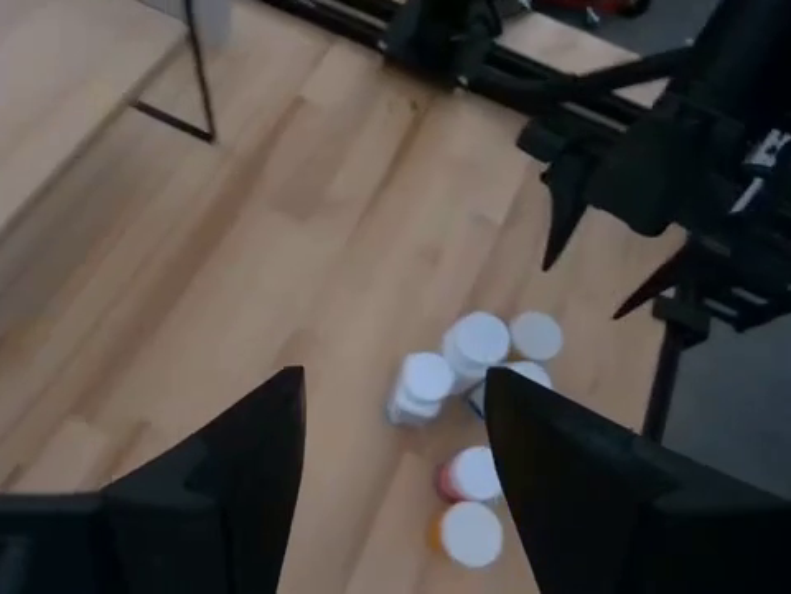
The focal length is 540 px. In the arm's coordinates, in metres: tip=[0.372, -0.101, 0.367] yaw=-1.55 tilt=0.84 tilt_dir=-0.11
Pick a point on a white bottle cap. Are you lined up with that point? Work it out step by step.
White bottle cap: pixel (472, 530)
Going straight down, the gripper lands at: (300, 532)
Error right in the picture ≈ 0.123 m
Error up in the picture ≈ -0.003 m
Picture right, in the arm's axes = (cos(yaw), sin(yaw)) = (cos(-1.55), sin(-1.55)) = (0.021, -1.000)
Picture up, in the arm's axes = (-sin(yaw), cos(yaw)) = (1.000, 0.021)
Move = error right × picture right + error up × picture up = 0.123 × (0.021, -1.000) + (-0.003) × (1.000, 0.021) = (0.000, -0.123) m
New position = tip + move = (0.372, -0.101) + (0.000, -0.123) = (0.372, -0.224) m
Distance to move = √(0.000² + (-0.123)²) = 0.123 m
Lined up (within 0.02 m)? 0.123 ≥ 0.02, so no
